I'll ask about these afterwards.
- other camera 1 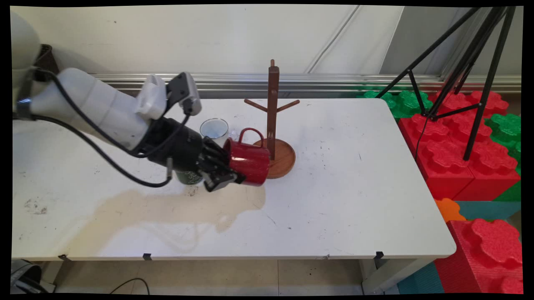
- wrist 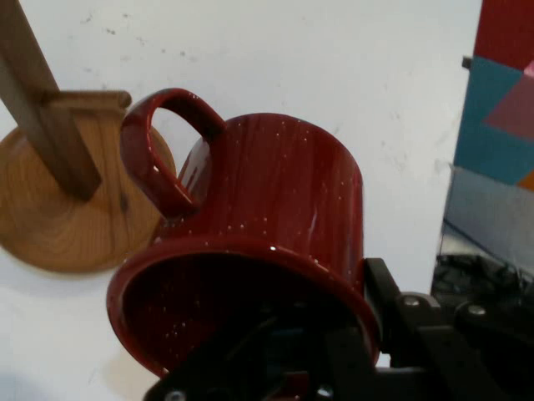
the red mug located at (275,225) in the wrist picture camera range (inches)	6
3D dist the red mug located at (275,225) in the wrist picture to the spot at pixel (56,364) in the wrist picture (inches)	12
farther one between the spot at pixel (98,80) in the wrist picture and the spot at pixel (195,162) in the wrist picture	spot at pixel (98,80) in the wrist picture
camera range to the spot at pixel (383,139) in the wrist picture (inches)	18
